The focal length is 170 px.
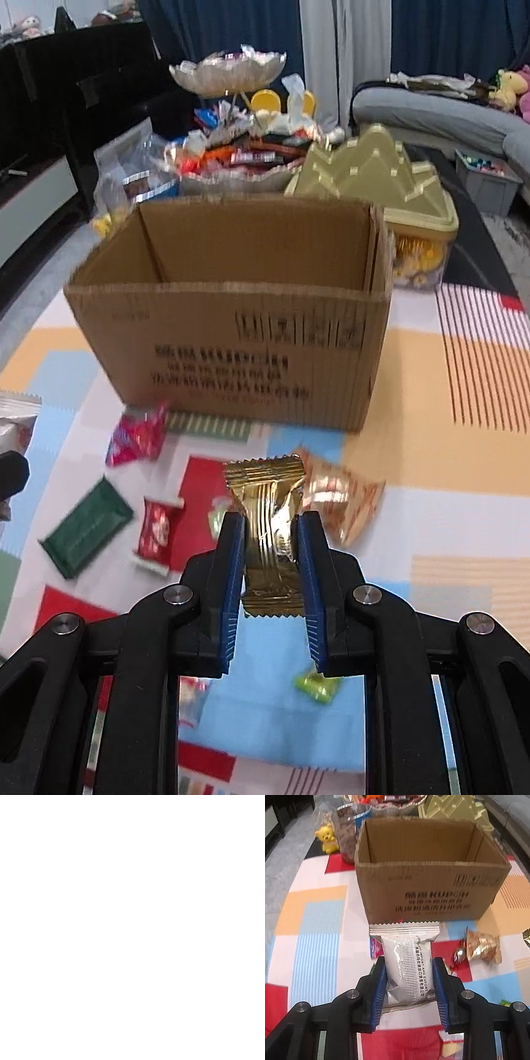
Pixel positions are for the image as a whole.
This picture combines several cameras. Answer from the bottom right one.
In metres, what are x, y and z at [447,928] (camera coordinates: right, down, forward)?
(0.099, 0.002, 0.335)

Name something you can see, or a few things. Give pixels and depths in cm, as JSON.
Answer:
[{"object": "gold-orange bag", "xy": [482, 949], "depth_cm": 27.0}, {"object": "silver snack packet", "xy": [405, 952], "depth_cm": 10.8}, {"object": "patchwork cloth", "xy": [318, 921], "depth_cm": 34.9}]

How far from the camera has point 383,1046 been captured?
0.234m

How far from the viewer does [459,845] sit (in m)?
0.333

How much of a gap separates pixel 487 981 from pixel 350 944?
266 mm

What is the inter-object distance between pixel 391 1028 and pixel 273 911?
100.2cm

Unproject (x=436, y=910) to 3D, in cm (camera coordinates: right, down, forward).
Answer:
(6.8, -2.9, 29.8)

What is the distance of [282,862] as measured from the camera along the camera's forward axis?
3.582 ft

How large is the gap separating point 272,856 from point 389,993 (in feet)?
5.428

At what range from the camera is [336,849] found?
1.505 feet

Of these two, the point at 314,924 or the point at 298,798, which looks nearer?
the point at 314,924

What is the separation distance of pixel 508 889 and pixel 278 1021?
0.613 m

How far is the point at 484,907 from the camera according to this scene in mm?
298

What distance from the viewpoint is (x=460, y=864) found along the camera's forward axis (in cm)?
20.7

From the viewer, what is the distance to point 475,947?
0.906ft

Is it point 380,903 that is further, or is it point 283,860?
point 283,860

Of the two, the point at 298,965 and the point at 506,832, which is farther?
the point at 506,832

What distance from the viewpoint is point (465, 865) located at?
0.207 metres
